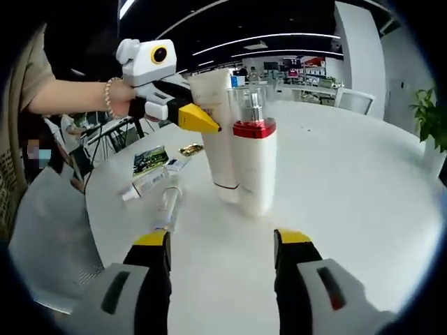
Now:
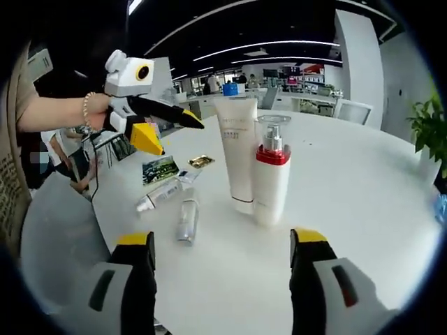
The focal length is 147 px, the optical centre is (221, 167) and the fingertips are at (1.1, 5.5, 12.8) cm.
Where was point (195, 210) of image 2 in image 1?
[176, 198]
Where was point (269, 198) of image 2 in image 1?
[252, 181]
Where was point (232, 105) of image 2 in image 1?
[205, 78]
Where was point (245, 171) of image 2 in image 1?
[225, 152]
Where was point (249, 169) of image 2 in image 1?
[229, 148]
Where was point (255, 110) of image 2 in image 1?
[229, 80]
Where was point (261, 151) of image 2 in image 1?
[238, 124]
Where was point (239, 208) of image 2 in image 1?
[222, 196]
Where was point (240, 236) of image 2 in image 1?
[223, 227]
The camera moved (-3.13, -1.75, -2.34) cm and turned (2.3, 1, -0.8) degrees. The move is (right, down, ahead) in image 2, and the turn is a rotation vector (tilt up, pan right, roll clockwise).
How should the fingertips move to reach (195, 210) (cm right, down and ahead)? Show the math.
Same point in image 1: (176, 198)
Lens distortion: small
With the camera's turn undone = (176, 198) rotated by (-2.3, -1, 0.8) degrees = (172, 204)
Disparity in x = 172 - 195 = -23 px
Pixels from centre = 172 - 221 = -49 px
Depth = (focal length * move right - pixels from centre * move ahead) / disparity = (147 * (-3.13) - (-49) * (-2.34)) / (-23) = (-460.11 - 114.66) / (-23) = -574.77 / (-23) = 25.0 cm
Right of the camera ≈ -4.8 cm
Down from the camera ≈ 7.7 cm
From the fingertips = (right, down, depth) - fingertips = (-4.8, 7.7, 25.0) - (1.1, 5.5, 12.8) = (-5.9, 2.2, 12.2) cm
Would closing now pinch that exact spot? no
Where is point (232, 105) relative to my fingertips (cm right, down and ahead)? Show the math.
Same point in image 1: (205, 78)
Lens distortion: too large to triangulate
Estimated depth ≈ 16.9 cm
Right of the camera ≈ 1.3 cm
Down from the camera ≈ -7.7 cm
From the fingertips = (right, down, depth) - fingertips = (1.3, -7.7, 16.9) - (1.1, 5.5, 12.8) = (0.2, -13.2, 4.1) cm
Would closing now pinch that exact spot? no
